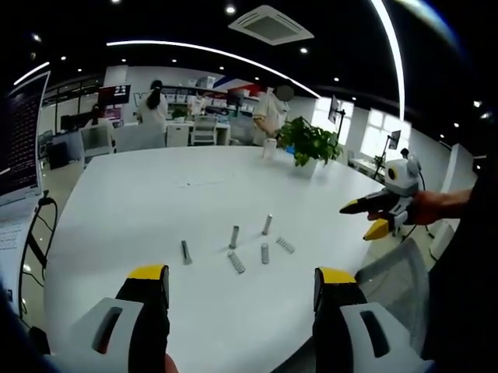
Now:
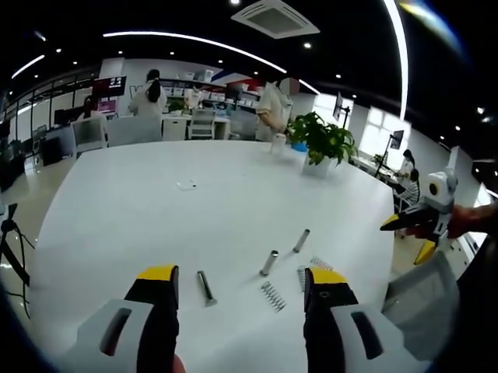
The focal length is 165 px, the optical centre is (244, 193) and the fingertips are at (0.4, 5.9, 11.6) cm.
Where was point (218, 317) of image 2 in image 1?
[191, 273]
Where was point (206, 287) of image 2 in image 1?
[184, 249]
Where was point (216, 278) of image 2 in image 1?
[195, 247]
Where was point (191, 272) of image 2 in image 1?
[177, 242]
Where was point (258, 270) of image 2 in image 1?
[228, 244]
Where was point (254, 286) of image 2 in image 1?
[223, 255]
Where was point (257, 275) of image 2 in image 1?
[227, 247]
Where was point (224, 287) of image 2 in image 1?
[201, 254]
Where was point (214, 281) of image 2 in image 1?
[193, 249]
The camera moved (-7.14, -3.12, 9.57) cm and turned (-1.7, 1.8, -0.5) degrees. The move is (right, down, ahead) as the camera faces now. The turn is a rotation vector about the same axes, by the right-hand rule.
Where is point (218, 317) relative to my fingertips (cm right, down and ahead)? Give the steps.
Match in image 1: (191, 273)
Lens distortion: too large to triangulate
Estimated depth ≈ 17.8 cm
Right of the camera ≈ -3.7 cm
Down from the camera ≈ 17.1 cm
Offset = (right, down, depth) − fingertips = (-3.7, 17.1, 17.8) − (0.4, 5.9, 11.6) = (-4.1, 11.2, 6.2) cm
Between the fingers? no
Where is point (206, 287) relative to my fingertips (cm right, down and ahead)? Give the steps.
Match in image 1: (184, 249)
Lens distortion: too large to triangulate
Estimated depth ≈ 21.1 cm
Right of the camera ≈ -5.7 cm
Down from the camera ≈ 14.0 cm
Offset = (right, down, depth) − fingertips = (-5.7, 14.0, 21.1) − (0.4, 5.9, 11.6) = (-6.1, 8.1, 9.5) cm
Between the fingers? no
